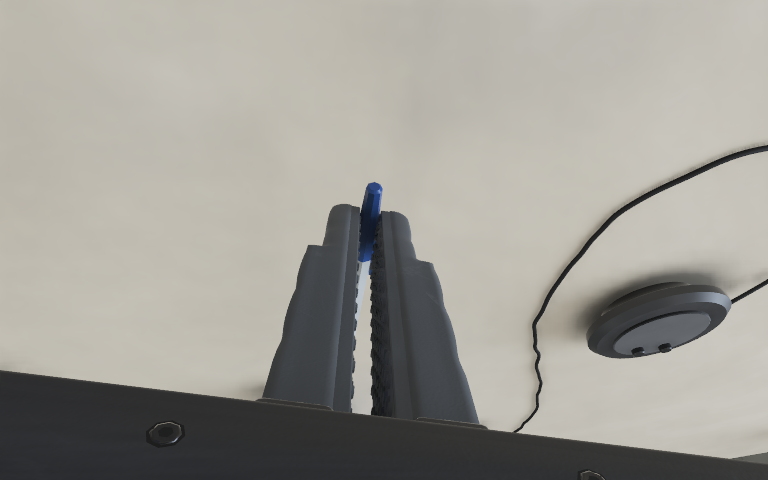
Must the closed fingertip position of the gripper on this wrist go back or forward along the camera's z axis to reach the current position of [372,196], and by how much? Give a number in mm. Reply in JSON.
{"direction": "back", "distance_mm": 21}

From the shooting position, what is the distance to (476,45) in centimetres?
25.3

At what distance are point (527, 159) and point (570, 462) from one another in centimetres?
26.9

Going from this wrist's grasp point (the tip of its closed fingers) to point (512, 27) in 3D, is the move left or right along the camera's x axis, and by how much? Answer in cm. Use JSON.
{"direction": "right", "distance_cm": 6.8}

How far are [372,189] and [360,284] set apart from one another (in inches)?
2.51

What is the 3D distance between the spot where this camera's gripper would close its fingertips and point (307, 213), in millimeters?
139

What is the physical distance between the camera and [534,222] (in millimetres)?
381

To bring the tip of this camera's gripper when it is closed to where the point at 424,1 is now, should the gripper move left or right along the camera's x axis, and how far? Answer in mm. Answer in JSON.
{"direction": "right", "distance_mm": 25}

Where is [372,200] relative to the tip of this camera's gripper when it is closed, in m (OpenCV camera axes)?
(0.003, -0.013, -0.020)

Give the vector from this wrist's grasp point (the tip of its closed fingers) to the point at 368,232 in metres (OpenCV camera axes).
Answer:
(0.001, -0.001, -0.005)

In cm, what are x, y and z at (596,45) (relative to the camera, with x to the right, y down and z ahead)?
(10.7, -9.7, 26.2)

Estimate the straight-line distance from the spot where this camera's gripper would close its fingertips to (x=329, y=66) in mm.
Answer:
95

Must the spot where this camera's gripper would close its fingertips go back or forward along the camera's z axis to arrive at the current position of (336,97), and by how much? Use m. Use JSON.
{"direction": "forward", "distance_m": 0.059}

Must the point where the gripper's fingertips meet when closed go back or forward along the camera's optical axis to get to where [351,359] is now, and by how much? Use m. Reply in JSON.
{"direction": "back", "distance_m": 0.099}

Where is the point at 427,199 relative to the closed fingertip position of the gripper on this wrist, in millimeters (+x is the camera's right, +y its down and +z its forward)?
(36, -25, 136)

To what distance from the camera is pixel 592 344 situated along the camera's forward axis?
517 mm

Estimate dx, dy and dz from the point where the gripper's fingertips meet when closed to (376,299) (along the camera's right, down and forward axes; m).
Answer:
(0.005, 0.020, -0.050)

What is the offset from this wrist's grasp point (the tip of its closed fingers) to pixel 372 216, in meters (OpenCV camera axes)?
(0.003, -0.007, -0.012)

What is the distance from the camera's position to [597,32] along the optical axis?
0.841 feet
